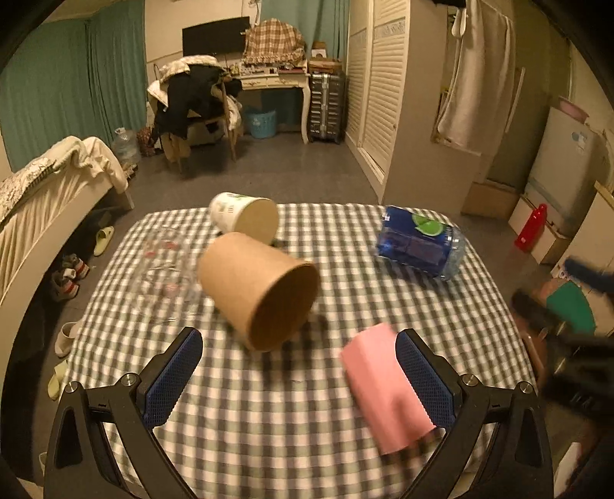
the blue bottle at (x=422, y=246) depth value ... 23.9cm
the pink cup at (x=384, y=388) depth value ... 14.1cm
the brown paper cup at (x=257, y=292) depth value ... 15.7cm
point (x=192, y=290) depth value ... 25.2cm
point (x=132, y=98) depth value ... 186.1cm
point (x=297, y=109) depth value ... 207.4cm
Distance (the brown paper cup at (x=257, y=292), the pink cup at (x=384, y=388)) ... 11.2cm
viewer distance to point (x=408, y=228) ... 24.4cm
